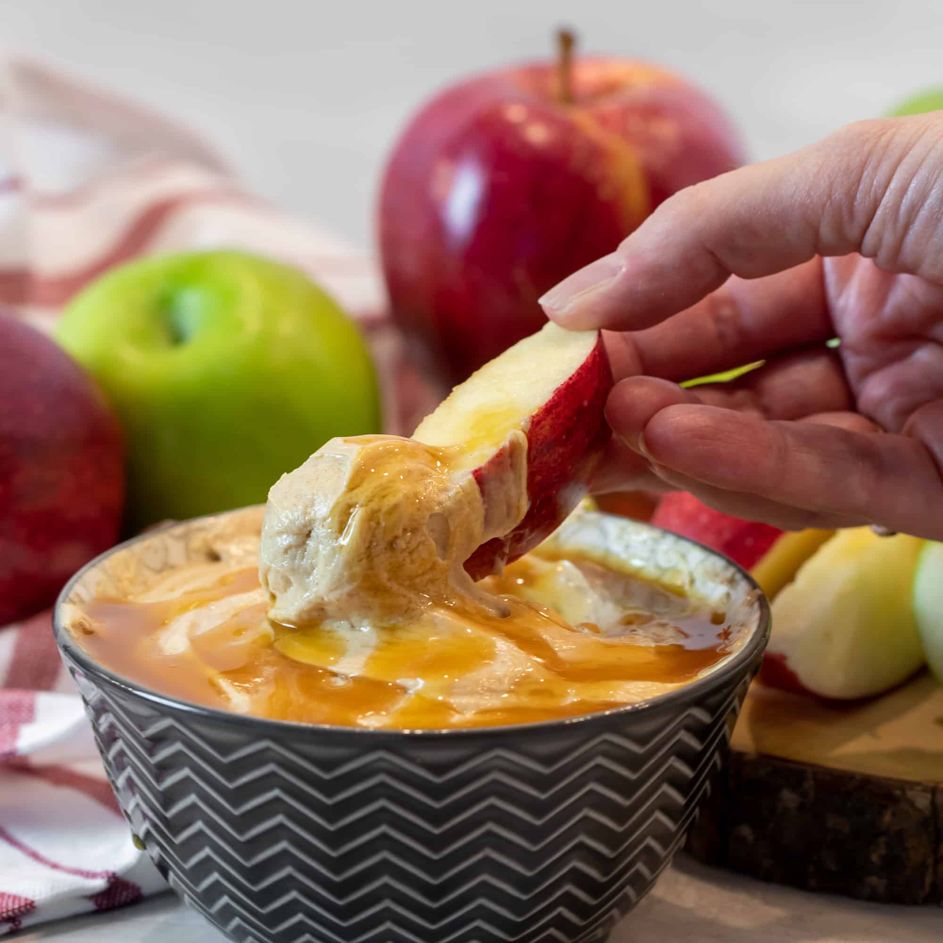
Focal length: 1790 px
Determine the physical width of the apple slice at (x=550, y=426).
Approximately 2.5cm.
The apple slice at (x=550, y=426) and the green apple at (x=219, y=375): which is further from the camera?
The green apple.
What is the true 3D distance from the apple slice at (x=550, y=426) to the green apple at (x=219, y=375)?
Approximately 14.4cm.
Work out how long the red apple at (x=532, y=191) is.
Approximately 8.8cm.
